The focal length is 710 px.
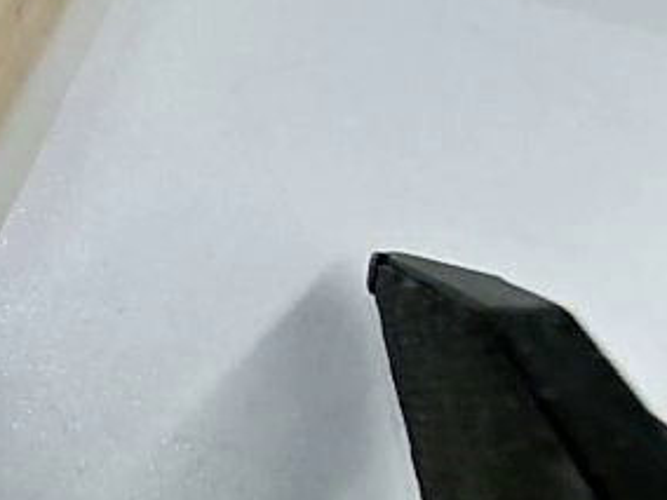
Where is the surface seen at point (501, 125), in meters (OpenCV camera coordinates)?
(0.027, -0.021, 0.126)

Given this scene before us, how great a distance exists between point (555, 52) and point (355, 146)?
4.1 centimetres

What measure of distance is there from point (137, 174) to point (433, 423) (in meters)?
0.06

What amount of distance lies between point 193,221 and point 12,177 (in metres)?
0.03

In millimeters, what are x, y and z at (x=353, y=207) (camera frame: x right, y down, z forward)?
(3, -7, 115)

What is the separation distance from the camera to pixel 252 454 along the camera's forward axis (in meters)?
0.10

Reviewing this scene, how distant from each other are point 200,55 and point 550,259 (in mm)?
64

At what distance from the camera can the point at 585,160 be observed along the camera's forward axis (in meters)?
0.13

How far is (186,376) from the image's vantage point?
0.328ft

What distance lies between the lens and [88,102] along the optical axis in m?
0.11

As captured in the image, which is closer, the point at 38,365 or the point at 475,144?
the point at 38,365

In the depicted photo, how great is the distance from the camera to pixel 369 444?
103mm

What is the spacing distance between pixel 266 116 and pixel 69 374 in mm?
52

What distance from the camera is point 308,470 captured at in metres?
0.10

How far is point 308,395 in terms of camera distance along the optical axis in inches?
4.07

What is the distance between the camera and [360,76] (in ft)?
0.41

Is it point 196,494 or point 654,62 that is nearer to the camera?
point 196,494

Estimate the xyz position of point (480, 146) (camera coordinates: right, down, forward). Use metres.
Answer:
(0.023, -0.017, 0.124)

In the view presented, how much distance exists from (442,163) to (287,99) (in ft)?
0.09

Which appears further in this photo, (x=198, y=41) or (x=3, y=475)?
(x=198, y=41)

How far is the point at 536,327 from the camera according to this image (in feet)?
0.24
